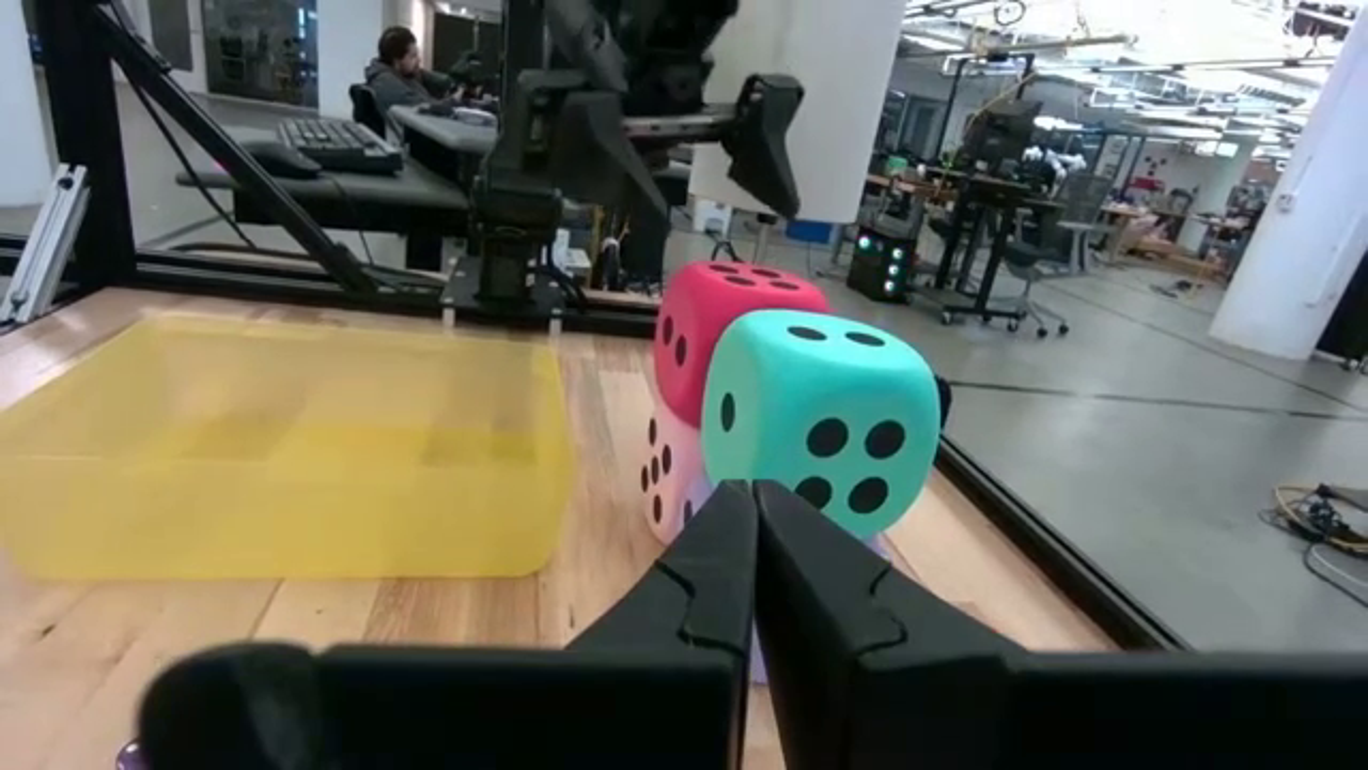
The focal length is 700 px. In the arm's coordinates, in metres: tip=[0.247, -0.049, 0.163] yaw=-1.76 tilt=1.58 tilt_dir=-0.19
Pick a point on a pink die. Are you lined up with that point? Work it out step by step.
Pink die: at (719, 289)
Spot straight below the gripper: below the picture
Offset right in the picture ~ 0.008 m
Offset up in the picture ~ 0.242 m
Picture right, in the arm's axes = (cos(yaw), sin(yaw)) = (cos(-1.76), sin(-1.76)) = (-0.188, -0.982)
Picture up, in the arm's axes = (-sin(yaw), cos(yaw)) = (0.982, -0.188)
Move = offset right * picture right + offset up * picture up = 0.008 * (-0.188, -0.982) + 0.242 * (0.982, -0.188) = (0.236, -0.053) m
Goal = tip + move = (0.247, -0.049) + (0.236, -0.053) = (0.483, -0.102) m
Length of the move = sqrt(0.236**2 + (-0.053)**2) = 0.242 m
Lined up (within 0.02 m)? 0.242 >= 0.02, so no
